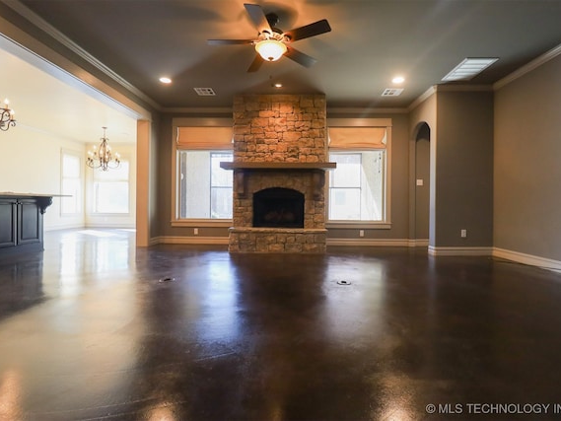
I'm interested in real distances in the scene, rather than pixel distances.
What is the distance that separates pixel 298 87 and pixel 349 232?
124 inches

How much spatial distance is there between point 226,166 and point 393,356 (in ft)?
14.4

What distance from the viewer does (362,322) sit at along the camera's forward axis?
2113 mm

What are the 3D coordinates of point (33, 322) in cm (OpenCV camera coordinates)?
(-181, 83, 217)

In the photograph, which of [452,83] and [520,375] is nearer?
[520,375]

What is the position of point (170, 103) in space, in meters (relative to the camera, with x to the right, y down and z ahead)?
(-2.34, -2.29, 6.18)

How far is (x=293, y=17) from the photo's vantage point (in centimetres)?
314

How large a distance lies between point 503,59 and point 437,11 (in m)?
1.80

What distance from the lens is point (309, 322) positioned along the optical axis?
6.97 ft

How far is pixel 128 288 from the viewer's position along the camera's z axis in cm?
303

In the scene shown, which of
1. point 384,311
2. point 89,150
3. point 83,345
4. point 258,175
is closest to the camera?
point 83,345

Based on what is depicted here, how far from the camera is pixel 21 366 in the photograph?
1591 millimetres

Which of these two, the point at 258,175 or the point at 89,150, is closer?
the point at 258,175

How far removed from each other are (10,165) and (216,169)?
5.98m

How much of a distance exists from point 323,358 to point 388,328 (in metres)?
0.65

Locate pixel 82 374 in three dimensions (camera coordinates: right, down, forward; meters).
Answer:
(-1.02, 0.84, 1.51)

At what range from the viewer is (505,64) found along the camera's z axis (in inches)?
160

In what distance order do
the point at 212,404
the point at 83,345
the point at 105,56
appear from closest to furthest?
the point at 212,404 < the point at 83,345 < the point at 105,56

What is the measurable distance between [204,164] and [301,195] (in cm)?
258

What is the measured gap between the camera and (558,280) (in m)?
3.21

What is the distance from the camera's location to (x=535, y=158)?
13.1ft

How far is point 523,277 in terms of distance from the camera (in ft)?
11.1
